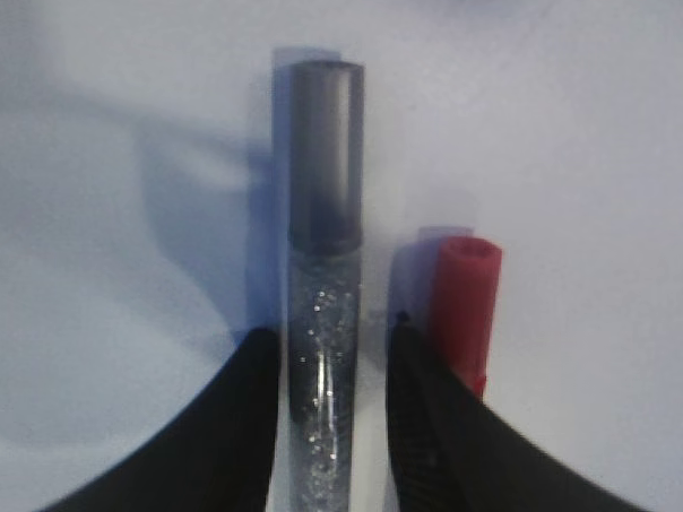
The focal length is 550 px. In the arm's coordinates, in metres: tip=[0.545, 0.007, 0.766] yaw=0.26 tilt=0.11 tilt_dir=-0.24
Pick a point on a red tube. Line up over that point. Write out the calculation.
Red tube: at (461, 307)
Spot straight below the gripper: (332, 369)
Offset right in the image ≈ 0.025 m
Offset up in the image ≈ 0.018 m
Image right, in the arm's axes = (cos(yaw), sin(yaw)) = (cos(0.26), sin(0.26)) = (0.966, 0.257)
Image up, in the arm's axes = (-sin(yaw), cos(yaw)) = (-0.257, 0.966)
Move = offset right × image right + offset up × image up = 0.025 × (0.966, 0.257) + 0.018 × (-0.257, 0.966) = (0.020, 0.024) m
Target = tip + move = (0.545, 0.007) + (0.020, 0.024) = (0.565, 0.031) m
Distance to move = √(0.020² + 0.024²) = 0.031 m
Lined up before moving (within 0.02 m)? 0.031 ≥ 0.02, so no
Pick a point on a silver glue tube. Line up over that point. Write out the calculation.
Silver glue tube: at (323, 241)
Spot straight below the gripper: (332, 369)
Offset right in the image ≈ -0.003 m
Offset up in the image ≈ 0.036 m
Image right, in the arm's axes = (cos(yaw), sin(yaw)) = (cos(0.26), sin(0.26)) = (0.966, 0.257)
Image up, in the arm's axes = (-sin(yaw), cos(yaw)) = (-0.257, 0.966)
Move = offset right × image right + offset up × image up = -0.003 × (0.966, 0.257) + 0.036 × (-0.257, 0.966) = (-0.012, 0.034) m
Target = tip + move = (0.545, 0.007) + (-0.012, 0.034) = (0.533, 0.041) m
Distance to move = √((-0.012)² + 0.034²) = 0.036 m
Lined up before moving (within 0.02 m)? 0.036 ≥ 0.02, so no
